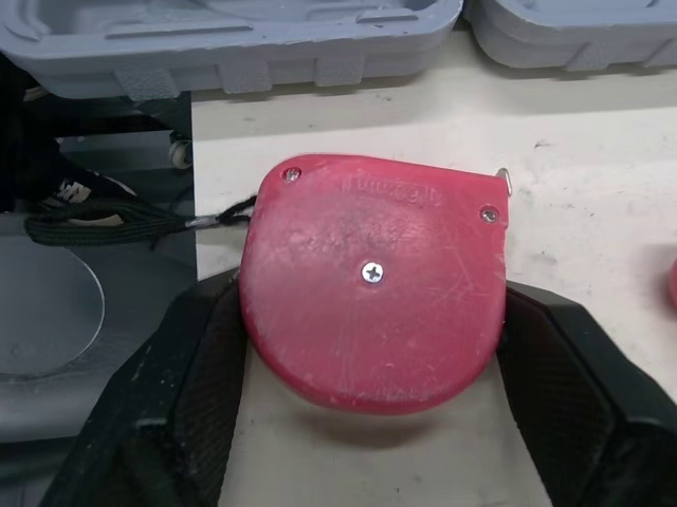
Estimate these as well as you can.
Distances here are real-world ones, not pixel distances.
The straight-line distance between the point at (339, 204) and the point at (487, 273) is three centimetres.
The point at (303, 352) lies at roughly eight centimetres from the camera.
The photo places the point at (655, 385) at a depth of six centimetres.
From the lens, the point at (381, 453) is about nine centimetres away.
The actual distance between the point at (655, 385) and the point at (381, 453) is close to five centimetres.
The point at (339, 204) sits nine centimetres from the camera.
The point at (633, 349) lies at roughly ten centimetres from the camera.
